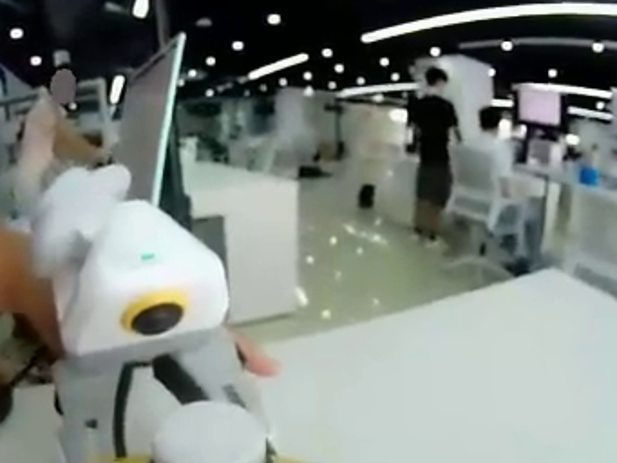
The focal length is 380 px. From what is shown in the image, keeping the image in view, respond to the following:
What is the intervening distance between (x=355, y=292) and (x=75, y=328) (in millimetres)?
2413

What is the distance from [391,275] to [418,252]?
0.727 metres

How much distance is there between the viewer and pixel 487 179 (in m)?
2.559

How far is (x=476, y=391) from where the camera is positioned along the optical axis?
0.380 m

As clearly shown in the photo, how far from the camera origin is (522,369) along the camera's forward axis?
1.378ft

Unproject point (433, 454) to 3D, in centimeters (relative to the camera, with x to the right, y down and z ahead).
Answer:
(12.4, 18.8, 29.0)

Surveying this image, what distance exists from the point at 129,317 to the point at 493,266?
3311mm

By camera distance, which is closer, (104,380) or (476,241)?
(104,380)

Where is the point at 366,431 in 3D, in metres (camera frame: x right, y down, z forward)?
(0.062, 0.179, 0.321)

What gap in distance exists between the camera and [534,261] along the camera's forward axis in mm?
2847

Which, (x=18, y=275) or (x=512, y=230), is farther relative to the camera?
(x=512, y=230)

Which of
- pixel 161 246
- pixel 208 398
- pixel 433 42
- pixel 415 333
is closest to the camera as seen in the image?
pixel 161 246

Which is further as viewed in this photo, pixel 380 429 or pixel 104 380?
pixel 380 429

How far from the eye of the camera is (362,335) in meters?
0.497

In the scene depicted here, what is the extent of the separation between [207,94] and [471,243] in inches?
136.63

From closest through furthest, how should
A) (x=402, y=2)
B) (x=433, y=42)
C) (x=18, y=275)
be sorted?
(x=18, y=275), (x=402, y=2), (x=433, y=42)

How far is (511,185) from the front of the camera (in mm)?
2804

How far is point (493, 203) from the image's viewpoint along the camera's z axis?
8.366ft

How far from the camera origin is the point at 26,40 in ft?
10.856

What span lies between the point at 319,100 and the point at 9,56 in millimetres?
4071

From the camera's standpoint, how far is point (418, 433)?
31.8 centimetres

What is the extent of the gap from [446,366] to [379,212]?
4383 mm

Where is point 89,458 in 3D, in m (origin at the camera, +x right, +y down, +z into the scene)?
(-0.089, 0.096, 0.122)
